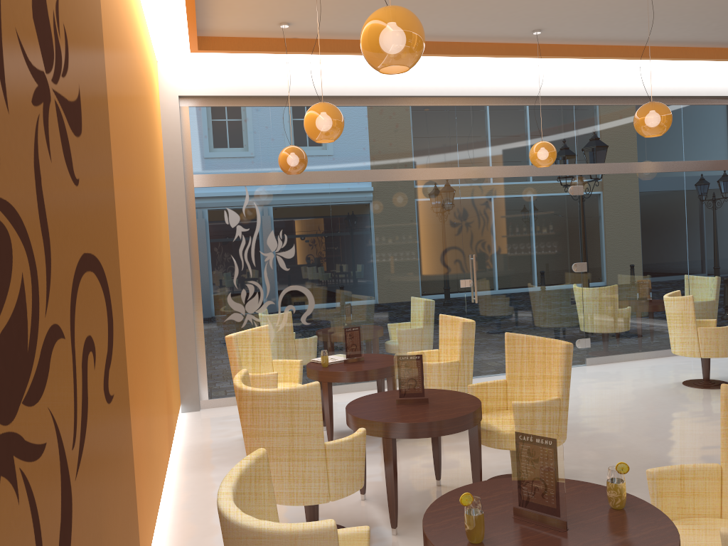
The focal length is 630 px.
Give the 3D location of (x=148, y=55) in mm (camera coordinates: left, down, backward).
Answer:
(1946, -1958, -5685)

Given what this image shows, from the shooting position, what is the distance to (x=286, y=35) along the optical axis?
6656 millimetres

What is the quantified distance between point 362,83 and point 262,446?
5.15 metres

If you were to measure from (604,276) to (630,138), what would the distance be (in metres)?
1.87

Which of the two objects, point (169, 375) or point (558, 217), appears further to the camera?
point (558, 217)

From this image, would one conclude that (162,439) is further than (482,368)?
No

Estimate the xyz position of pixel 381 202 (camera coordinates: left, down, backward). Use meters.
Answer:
(-0.21, -0.85, -7.58)

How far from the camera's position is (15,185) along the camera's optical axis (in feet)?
4.79

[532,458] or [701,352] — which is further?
[701,352]

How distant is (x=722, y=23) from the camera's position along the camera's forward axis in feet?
23.3

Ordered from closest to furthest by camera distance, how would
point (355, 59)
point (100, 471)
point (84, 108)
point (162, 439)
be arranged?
1. point (100, 471)
2. point (84, 108)
3. point (162, 439)
4. point (355, 59)

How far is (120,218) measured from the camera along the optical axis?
10.4 ft

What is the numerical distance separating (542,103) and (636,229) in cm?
212

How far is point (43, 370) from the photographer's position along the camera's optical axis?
159cm

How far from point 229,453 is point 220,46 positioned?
4.11 meters

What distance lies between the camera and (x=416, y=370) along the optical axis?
13.3ft

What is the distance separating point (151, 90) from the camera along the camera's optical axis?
5.74 metres

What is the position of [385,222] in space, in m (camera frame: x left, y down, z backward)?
(-0.26, -0.60, -7.60)

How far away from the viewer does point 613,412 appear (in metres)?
6.02

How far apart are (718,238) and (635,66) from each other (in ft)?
8.68

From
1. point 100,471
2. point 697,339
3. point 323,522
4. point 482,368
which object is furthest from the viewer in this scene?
point 482,368

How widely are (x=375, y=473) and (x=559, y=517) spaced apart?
2.71 metres

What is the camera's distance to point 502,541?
2.13m
